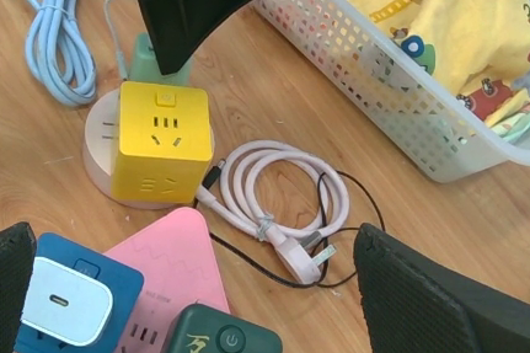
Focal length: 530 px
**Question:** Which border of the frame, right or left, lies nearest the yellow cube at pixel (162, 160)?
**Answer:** left

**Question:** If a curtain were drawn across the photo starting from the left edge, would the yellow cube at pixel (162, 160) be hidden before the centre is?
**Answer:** yes

